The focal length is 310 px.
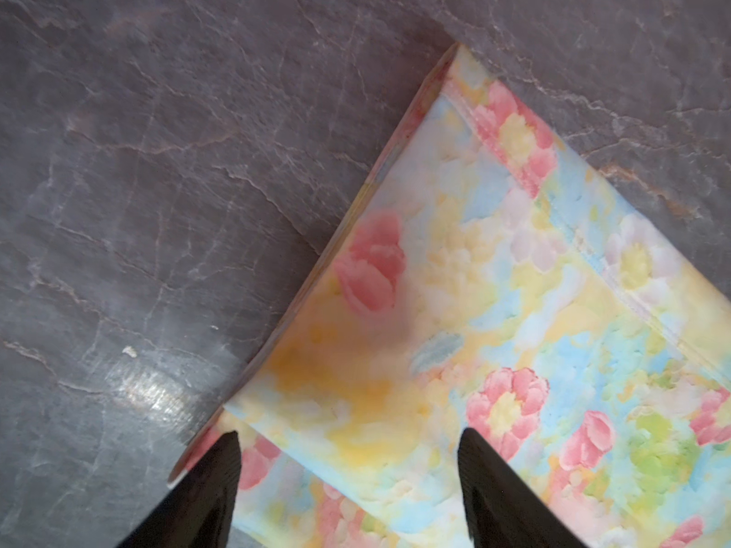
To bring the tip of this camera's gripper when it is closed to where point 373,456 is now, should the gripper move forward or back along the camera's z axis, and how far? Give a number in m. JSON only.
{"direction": "forward", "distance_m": 0.032}

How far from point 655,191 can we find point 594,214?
0.09m

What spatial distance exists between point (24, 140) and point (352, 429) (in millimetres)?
164

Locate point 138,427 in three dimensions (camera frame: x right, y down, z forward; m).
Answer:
(-0.099, 0.062, 0.129)

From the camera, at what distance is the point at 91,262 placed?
0.12m

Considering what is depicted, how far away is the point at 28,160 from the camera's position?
11.1cm

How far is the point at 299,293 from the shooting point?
5.33 inches

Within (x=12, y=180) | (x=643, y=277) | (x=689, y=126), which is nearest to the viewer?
(x=12, y=180)

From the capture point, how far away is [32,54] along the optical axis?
109mm

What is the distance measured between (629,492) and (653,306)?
0.09 metres

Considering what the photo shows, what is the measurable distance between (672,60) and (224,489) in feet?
0.99

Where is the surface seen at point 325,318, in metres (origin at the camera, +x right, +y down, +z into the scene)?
(-0.016, 0.016, 0.117)

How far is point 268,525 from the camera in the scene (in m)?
0.13

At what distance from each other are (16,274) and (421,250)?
0.16 metres

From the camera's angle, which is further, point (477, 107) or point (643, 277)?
point (643, 277)

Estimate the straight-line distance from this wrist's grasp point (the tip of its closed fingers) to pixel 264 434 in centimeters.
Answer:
3.8

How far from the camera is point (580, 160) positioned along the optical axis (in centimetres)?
14.0

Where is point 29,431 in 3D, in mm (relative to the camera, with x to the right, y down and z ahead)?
(-137, 60, 118)

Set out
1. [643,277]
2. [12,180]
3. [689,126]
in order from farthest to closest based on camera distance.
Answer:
1. [689,126]
2. [643,277]
3. [12,180]

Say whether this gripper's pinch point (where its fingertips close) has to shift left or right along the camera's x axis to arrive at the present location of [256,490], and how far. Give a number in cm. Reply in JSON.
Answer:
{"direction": "left", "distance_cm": 3.8}

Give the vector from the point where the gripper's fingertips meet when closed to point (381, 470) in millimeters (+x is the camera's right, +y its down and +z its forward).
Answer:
(12, 25, 34)

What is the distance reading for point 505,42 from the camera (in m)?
0.16

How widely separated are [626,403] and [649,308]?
0.05 m

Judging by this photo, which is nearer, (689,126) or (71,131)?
(71,131)

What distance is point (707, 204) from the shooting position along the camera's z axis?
8.23 inches

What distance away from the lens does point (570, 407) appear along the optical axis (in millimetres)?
157

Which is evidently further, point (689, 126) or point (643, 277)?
point (689, 126)
